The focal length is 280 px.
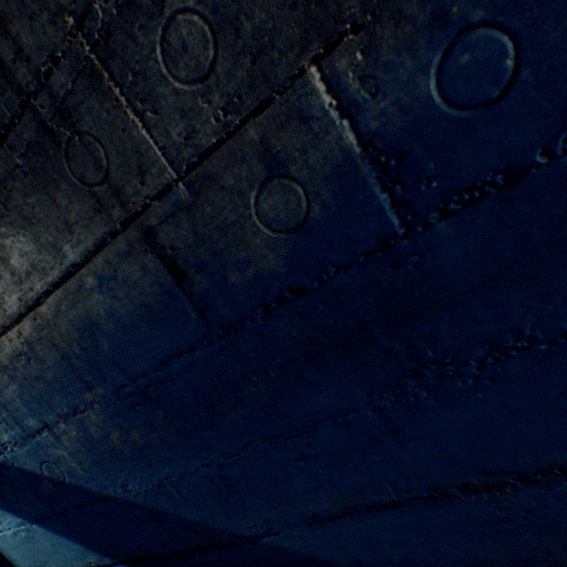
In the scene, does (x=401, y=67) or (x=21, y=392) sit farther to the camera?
(x=21, y=392)

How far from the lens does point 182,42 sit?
52 cm

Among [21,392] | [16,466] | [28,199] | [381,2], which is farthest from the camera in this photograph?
[16,466]

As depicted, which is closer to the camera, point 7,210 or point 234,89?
point 234,89

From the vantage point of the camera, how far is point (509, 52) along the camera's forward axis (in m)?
0.42

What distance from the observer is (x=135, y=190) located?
632 millimetres

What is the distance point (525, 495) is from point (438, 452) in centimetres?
21

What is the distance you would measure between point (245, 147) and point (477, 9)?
0.41 meters

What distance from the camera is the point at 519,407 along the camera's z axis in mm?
589

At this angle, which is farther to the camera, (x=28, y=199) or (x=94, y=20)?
(x=28, y=199)

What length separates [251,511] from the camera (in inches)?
34.9

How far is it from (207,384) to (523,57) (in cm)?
89

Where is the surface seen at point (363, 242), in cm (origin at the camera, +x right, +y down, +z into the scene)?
(16, -8, 56)

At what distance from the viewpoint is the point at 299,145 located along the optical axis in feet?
1.73

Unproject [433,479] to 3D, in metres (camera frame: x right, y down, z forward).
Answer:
(0.37, 0.48, 0.69)

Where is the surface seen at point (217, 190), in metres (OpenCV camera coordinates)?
(-0.14, -0.19, 0.59)

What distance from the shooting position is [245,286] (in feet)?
2.11

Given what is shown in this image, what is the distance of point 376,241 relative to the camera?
1.81ft

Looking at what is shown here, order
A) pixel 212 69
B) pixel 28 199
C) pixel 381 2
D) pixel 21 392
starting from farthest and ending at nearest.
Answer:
pixel 21 392 → pixel 28 199 → pixel 212 69 → pixel 381 2

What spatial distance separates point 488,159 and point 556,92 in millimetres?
117

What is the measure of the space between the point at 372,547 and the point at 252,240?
0.93 meters

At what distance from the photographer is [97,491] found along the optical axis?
3.43 ft

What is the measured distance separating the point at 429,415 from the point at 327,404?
0.23 metres
